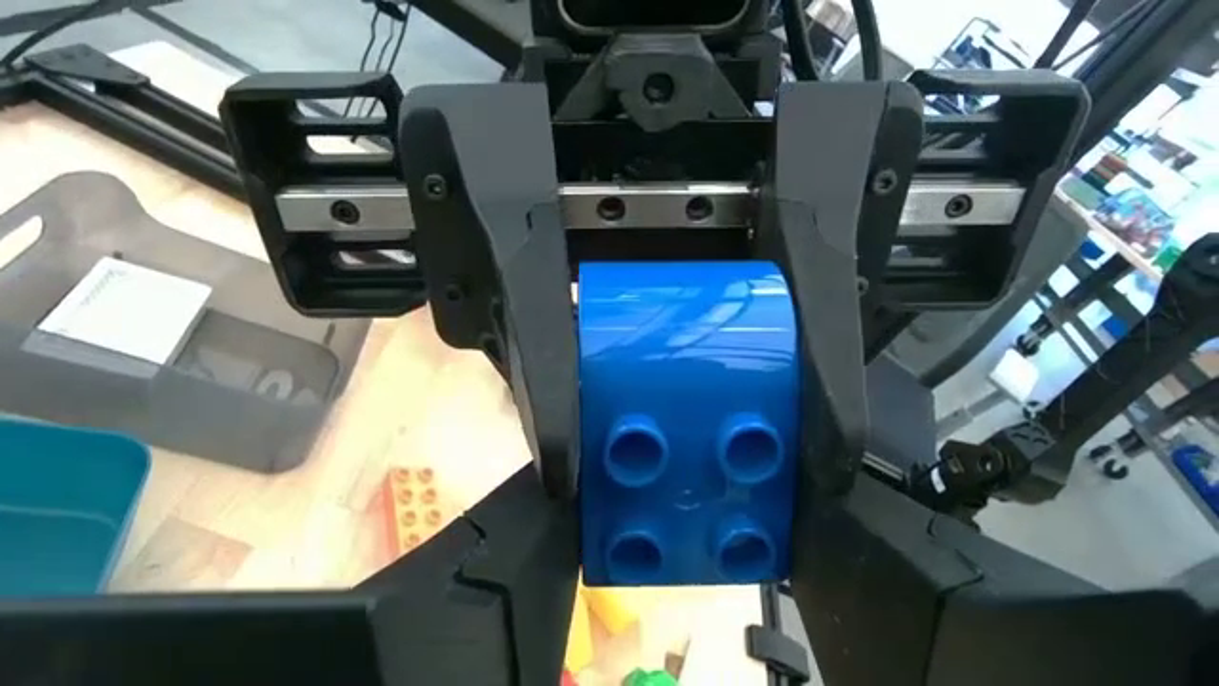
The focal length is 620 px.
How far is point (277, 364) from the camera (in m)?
0.444
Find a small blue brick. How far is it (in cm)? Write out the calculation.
Position in the image: (688, 322)
Edge pixels: (689, 263), (689, 584)
Size in the image = 584 − 263 = 321 px
Real size ≈ 5.0 cm
Distance from the camera = focal length × real size ÷ size in the image = 620 × 5.0 ÷ 321 = 9.7 cm
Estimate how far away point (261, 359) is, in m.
0.442
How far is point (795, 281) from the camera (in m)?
0.098
